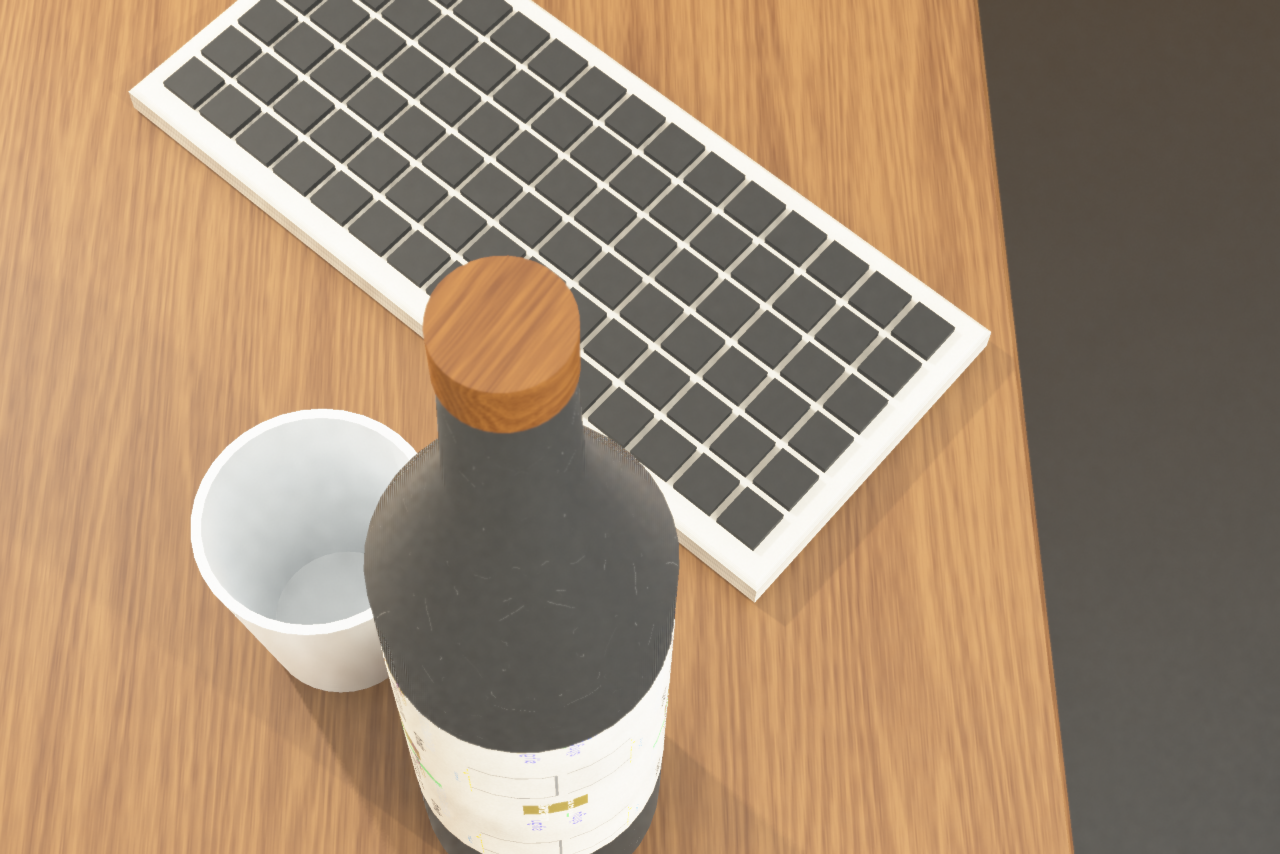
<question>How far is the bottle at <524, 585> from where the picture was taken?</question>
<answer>45.4 centimetres</answer>
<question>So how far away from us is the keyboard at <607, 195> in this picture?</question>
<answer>74.2 centimetres</answer>
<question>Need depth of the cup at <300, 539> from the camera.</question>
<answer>67.8 centimetres</answer>
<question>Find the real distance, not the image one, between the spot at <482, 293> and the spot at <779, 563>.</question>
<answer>30.7 centimetres</answer>
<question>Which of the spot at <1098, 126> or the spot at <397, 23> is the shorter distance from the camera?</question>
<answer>the spot at <397, 23></answer>
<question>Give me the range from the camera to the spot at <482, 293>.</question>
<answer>39.6 centimetres</answer>
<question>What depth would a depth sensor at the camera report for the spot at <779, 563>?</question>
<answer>68.4 centimetres</answer>
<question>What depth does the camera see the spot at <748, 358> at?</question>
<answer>71.3 centimetres</answer>
